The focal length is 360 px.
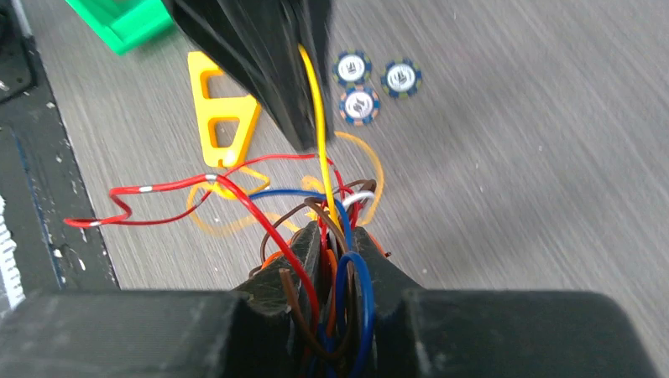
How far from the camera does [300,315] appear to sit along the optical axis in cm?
7.1

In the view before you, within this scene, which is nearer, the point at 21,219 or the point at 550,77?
the point at 550,77

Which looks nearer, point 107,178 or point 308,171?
point 308,171

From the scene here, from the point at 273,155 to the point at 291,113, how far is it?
9.15 inches

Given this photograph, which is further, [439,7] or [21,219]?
[21,219]

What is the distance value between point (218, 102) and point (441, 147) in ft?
0.750

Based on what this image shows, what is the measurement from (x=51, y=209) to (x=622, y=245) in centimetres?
57.9

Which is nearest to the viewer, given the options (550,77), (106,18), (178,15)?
(178,15)

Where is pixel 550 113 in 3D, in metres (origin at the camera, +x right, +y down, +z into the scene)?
(0.197, -0.069, 0.326)

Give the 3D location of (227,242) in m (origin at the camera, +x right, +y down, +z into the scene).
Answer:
(-0.108, 0.054, 0.369)

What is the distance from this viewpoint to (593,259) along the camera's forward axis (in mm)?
302

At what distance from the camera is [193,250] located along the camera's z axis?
1.231 ft

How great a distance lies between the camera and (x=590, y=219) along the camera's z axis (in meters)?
0.307

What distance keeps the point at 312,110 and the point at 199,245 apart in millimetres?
277

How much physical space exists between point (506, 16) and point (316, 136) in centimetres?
29.4

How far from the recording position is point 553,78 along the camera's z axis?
1.082 feet

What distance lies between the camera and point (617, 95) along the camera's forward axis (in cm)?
31.7

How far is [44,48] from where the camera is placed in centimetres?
45.4

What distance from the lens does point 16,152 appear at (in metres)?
0.432

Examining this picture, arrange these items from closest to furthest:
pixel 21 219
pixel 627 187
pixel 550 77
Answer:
pixel 627 187, pixel 550 77, pixel 21 219

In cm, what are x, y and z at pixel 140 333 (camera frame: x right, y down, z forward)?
(-1.7, 1.3, 3.2)

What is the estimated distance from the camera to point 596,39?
327 millimetres

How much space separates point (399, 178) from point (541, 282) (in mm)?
154
